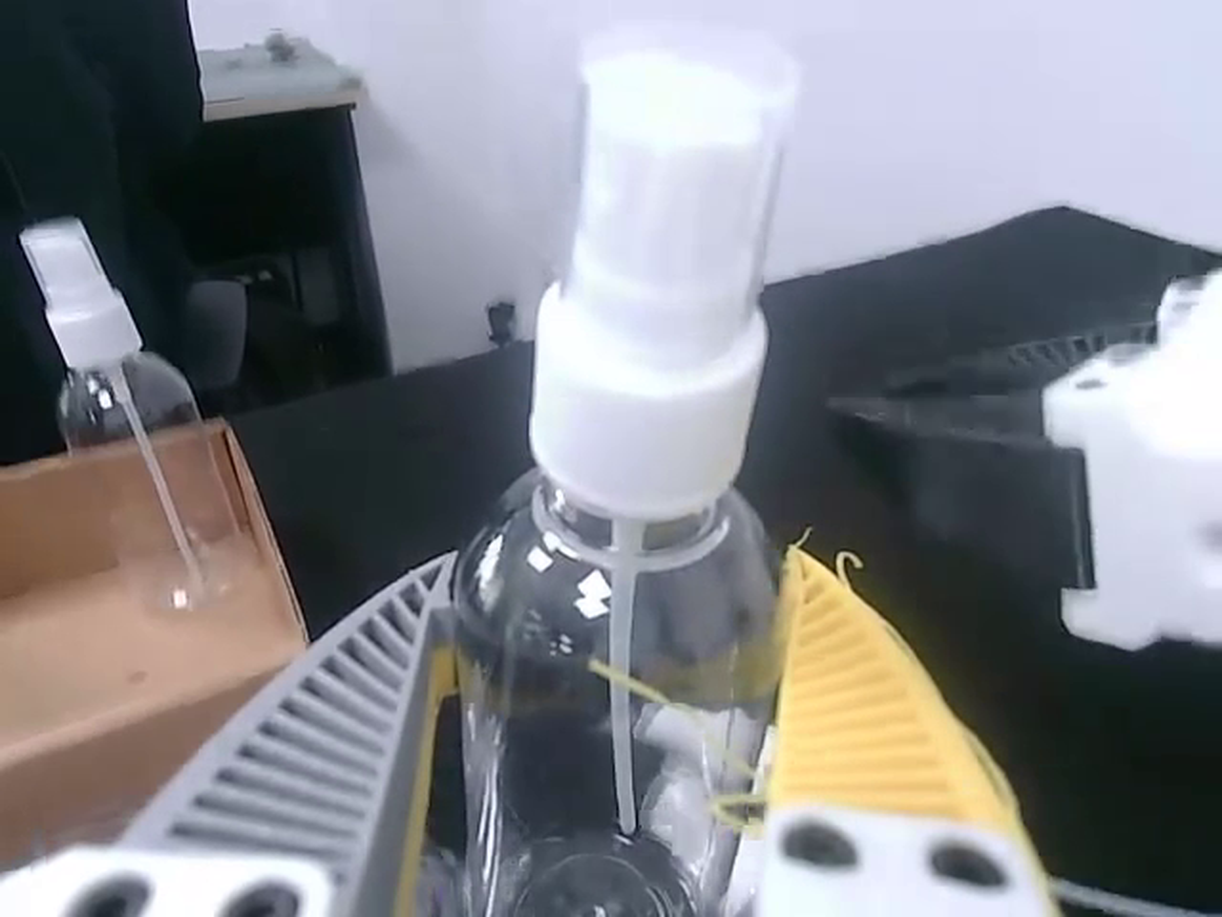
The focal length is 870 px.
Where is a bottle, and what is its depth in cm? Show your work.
Pixel: (125, 396)
Edges: (44, 224), (208, 600)
Size in pixels = sqrt((208 - 44)^2 + (600 - 224)^2) = 410 px
Actual size: about 14.4 cm
Distance from the camera = focal length * actual size / size in pixels = 870 * 14.4 / 410 = 30.6 cm
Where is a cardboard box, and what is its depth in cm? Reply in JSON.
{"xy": [117, 686], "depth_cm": 30.0}
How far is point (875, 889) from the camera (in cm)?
7.3
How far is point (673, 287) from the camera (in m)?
0.081
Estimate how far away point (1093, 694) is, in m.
0.286
